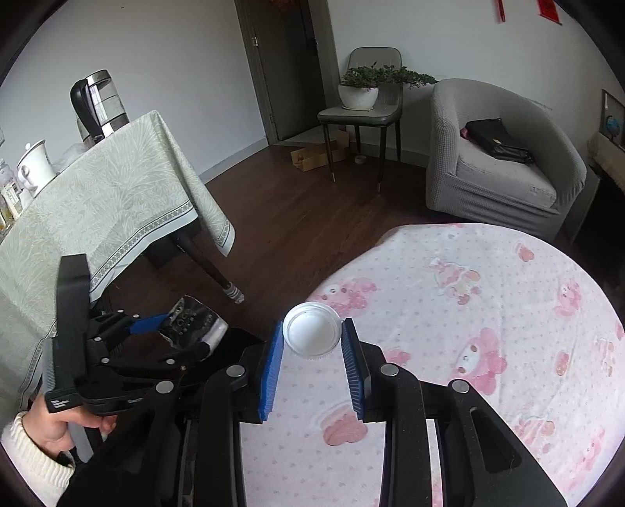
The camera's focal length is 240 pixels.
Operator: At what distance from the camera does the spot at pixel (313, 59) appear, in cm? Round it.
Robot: Depth: 189 cm.
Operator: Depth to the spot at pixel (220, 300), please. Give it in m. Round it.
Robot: 0.91 m from the camera.
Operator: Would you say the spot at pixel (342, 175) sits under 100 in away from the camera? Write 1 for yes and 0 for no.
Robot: 1
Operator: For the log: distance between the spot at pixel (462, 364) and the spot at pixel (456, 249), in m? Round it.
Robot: Roughly 0.13 m.
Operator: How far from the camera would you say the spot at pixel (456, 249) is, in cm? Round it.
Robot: I'd say 23 cm.
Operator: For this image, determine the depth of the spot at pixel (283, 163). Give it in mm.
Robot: It's about 1733 mm away.
